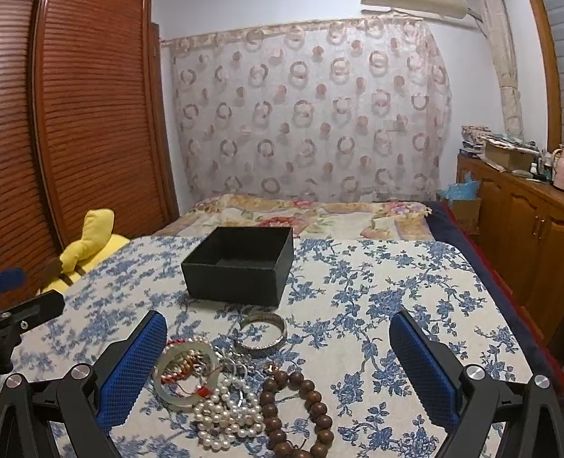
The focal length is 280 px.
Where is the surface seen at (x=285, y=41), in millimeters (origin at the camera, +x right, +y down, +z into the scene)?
(30, -1497, 1823)

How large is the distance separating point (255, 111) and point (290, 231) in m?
1.950

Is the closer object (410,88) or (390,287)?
(390,287)

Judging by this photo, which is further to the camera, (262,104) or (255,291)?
(262,104)

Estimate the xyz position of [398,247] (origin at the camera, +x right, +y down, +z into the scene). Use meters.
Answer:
(0.204, 0.032, 0.450)

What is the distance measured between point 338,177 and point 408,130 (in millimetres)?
706

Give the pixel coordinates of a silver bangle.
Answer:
(263,328)

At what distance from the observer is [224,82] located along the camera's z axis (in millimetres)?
2028

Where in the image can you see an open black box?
[240, 265]

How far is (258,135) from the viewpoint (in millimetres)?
2160

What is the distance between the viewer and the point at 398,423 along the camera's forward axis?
0.170 metres

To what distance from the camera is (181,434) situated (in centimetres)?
17.3

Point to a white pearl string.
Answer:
(226, 416)

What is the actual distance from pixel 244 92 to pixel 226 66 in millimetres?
296

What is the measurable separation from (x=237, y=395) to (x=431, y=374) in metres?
0.201

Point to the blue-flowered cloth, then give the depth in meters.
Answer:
[369, 294], 0.344 meters

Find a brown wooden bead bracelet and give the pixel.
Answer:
(295, 416)

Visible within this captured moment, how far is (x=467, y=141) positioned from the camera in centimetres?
178.0

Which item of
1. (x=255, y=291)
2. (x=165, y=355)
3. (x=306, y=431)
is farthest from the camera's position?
(x=255, y=291)

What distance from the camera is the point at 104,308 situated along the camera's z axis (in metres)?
0.339

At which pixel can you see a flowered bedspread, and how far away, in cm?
(302, 214), 144.1 cm

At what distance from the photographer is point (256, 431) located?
0.177 meters

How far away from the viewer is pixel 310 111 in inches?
79.59
